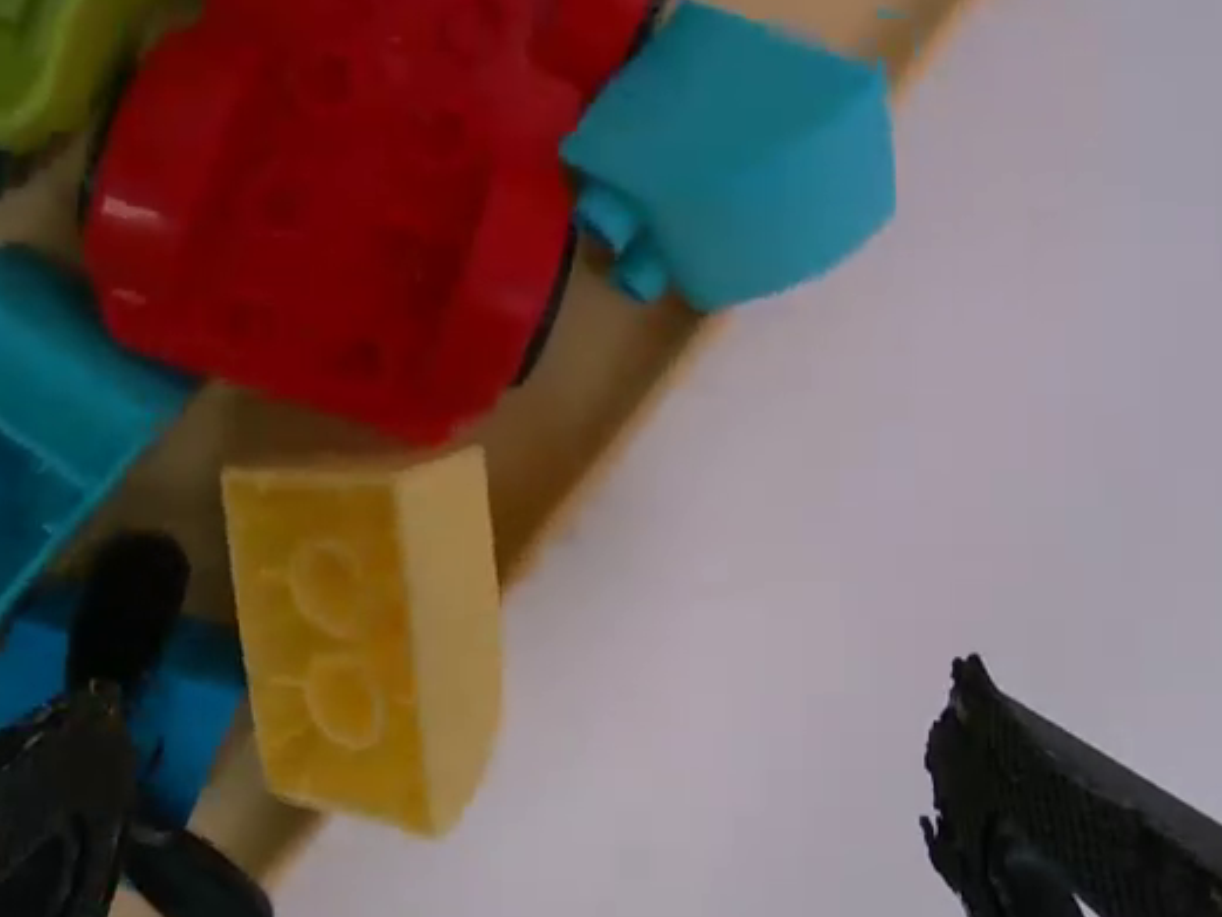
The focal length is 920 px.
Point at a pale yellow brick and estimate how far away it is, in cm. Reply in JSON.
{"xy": [369, 639], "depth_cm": 11.8}
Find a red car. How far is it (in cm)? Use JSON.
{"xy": [374, 139], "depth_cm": 11.5}
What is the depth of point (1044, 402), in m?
0.171
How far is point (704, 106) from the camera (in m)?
0.118
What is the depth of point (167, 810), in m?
0.125
